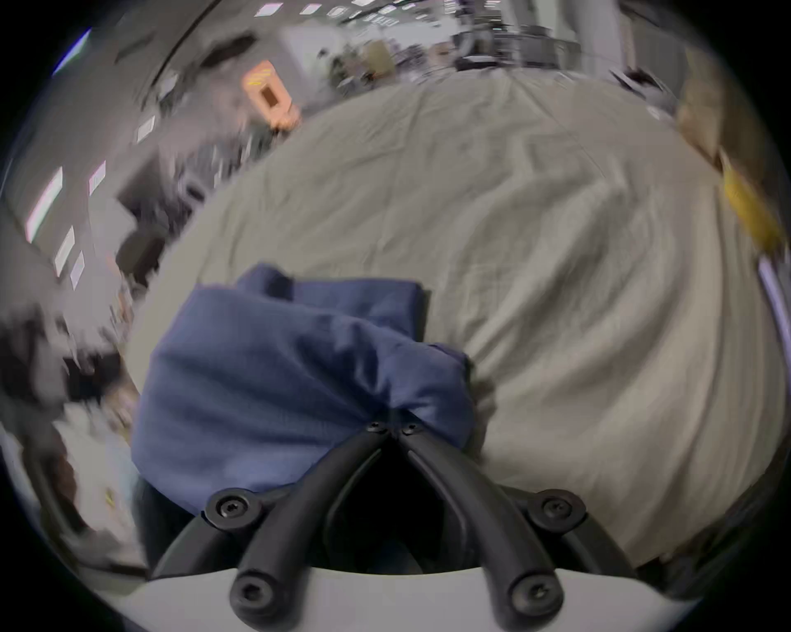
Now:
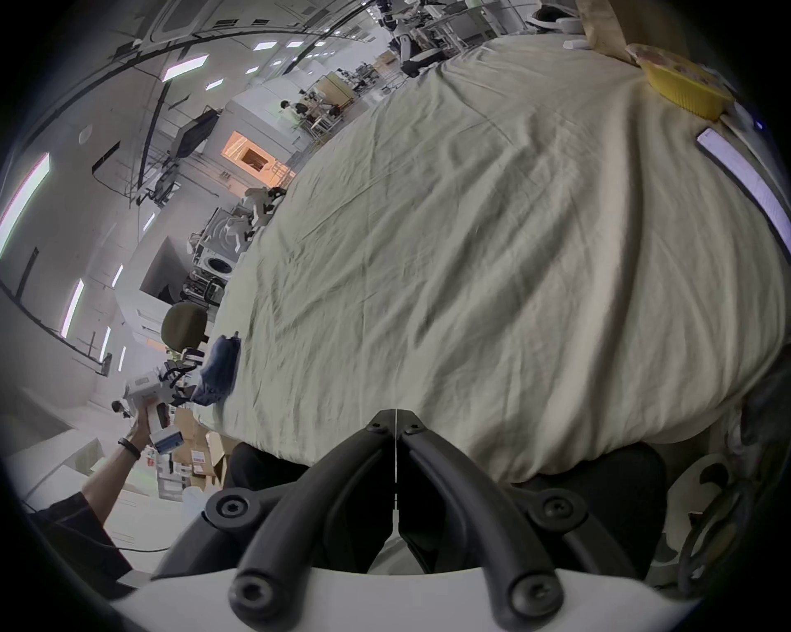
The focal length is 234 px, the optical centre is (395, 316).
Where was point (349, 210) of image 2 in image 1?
[366, 166]
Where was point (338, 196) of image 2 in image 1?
[354, 147]
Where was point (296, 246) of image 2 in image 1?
[280, 191]
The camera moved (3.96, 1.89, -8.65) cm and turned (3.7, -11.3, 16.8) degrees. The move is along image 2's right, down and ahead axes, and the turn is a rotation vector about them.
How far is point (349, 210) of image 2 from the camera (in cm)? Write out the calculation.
Match in image 1: (366, 166)
Lens distortion: too large to triangulate
Depth by eye ≈ 33.9 cm
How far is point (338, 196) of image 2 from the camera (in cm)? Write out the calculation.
Match in image 1: (354, 147)
Lens distortion: too large to triangulate
Depth by eye ≈ 39.7 cm
